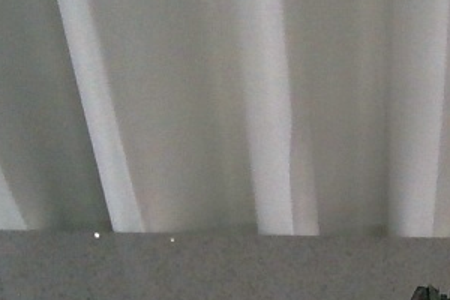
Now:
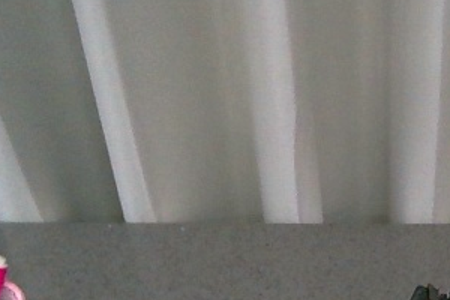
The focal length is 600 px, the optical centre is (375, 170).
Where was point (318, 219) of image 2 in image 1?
[314, 231]
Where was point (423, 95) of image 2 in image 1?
[425, 105]
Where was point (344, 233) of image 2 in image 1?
[340, 246]
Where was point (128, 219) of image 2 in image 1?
[116, 228]
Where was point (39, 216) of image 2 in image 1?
[23, 224]
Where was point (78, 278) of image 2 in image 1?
[62, 291]
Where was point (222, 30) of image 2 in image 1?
[216, 33]
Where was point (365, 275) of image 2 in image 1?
[362, 292]
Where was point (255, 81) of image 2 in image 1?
[250, 88]
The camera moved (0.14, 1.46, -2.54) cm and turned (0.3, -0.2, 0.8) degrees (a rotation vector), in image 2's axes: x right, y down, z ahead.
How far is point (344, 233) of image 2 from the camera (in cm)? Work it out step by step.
Match in image 1: (340, 246)
Lens distortion: small
With the camera's turn undone = (340, 246) rotated by (-0.3, 0.2, -0.8) degrees = (343, 250)
Shift in y = 250 - 233 = 17 px
Pixels from centre = 250 - 170 = 80 px
Depth = (focal length * move down - pixels from centre * move ahead) / shift = (600 * 1.46 - 80 * (-2.54)) / 17 = (876 - (-203.2)) / 17 = 1079.2 / 17 = 63.5 cm
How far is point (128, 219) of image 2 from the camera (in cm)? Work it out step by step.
Match in image 1: (116, 228)
Lens distortion: small
With the camera's turn undone = (116, 228) rotated by (-0.3, 0.2, -0.8) degrees = (119, 235)
Shift in y = 235 - 219 = 16 px
Pixels from centre = 235 - 170 = 65 px
Depth = (focal length * move down - pixels from centre * move ahead) / shift = (600 * 1.46 - 65 * (-2.54)) / 16 = (876 - (-165.1)) / 16 = 1041.1 / 16 = 65.1 cm
